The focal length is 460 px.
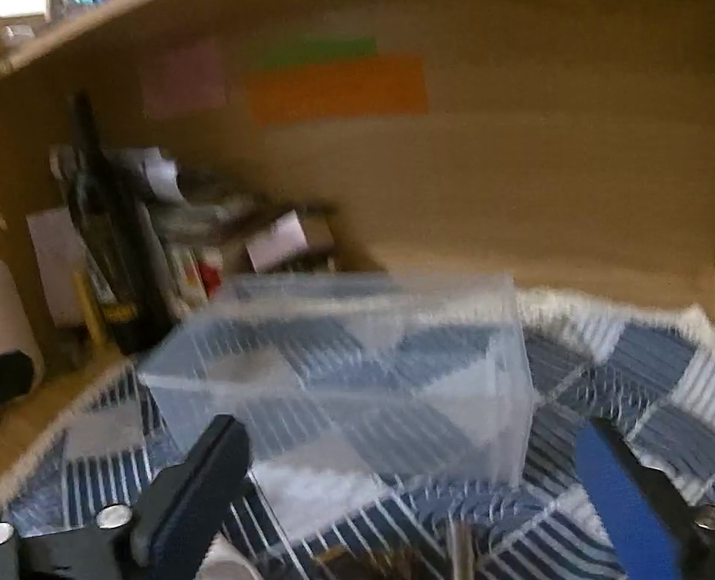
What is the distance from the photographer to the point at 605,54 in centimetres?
33.7

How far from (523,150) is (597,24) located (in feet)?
0.495

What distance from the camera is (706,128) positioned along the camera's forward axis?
1.064 feet

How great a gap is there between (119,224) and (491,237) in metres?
0.385

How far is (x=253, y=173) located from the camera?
527 millimetres

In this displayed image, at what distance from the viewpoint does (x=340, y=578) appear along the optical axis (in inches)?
8.07

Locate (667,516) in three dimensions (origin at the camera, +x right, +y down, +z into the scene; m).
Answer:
(0.054, 0.041, 0.060)

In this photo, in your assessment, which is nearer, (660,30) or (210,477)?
(210,477)

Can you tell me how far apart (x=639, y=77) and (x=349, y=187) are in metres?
0.324

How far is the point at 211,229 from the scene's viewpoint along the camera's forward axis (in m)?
0.442

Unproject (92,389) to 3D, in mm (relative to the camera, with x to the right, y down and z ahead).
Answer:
(-274, 98, 403)

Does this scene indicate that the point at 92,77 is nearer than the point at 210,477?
No

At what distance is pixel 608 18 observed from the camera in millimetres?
320

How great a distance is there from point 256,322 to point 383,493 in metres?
0.246

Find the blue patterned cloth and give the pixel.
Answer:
[645,362]

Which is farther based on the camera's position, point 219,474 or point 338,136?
point 338,136

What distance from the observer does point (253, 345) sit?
0.448 m

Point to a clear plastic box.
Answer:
[349,377]

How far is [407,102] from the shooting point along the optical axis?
1.416 feet
